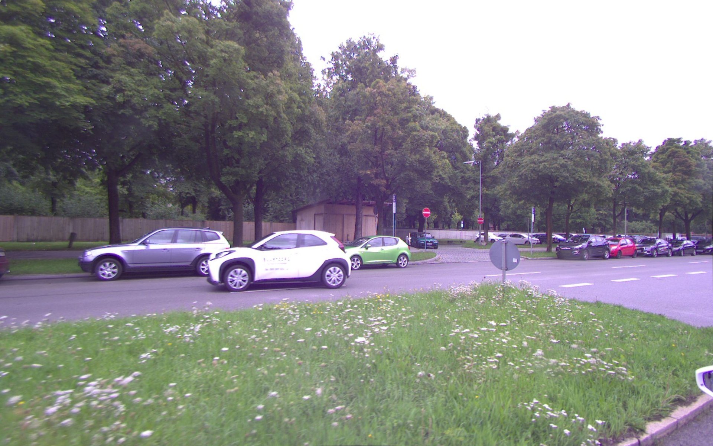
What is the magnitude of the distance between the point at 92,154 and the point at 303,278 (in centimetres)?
1673

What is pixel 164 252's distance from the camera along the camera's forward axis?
11.8 metres

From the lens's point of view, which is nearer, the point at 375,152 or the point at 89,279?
the point at 89,279

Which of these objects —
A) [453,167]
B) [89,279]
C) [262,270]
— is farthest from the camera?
[453,167]

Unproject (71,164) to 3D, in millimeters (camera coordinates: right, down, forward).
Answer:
(-16442, -3383, 20853)

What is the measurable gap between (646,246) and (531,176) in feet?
36.8

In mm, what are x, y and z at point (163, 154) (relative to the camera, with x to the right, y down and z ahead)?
(-12232, -4303, 22831)

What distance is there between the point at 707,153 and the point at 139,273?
2077 inches

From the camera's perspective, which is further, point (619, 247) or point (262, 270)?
point (619, 247)

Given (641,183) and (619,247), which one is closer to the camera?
(619,247)

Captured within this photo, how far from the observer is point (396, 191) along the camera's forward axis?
21380 millimetres

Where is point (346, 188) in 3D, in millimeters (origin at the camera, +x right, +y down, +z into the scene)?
(-991, -2778, 28353)

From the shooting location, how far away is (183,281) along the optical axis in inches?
413

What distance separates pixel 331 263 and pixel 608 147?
85.7 feet

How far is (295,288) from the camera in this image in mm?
9255

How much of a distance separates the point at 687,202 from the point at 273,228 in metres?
41.1

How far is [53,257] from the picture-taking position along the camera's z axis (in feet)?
47.0

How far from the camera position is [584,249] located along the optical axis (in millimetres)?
24398

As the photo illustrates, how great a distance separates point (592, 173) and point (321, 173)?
20.8 meters

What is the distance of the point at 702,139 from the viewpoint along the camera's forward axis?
39.4m

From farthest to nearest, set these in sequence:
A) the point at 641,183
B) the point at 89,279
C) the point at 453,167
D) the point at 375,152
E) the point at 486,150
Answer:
the point at 453,167
the point at 486,150
the point at 641,183
the point at 375,152
the point at 89,279

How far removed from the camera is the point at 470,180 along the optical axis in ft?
138

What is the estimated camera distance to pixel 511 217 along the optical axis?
72.6 meters
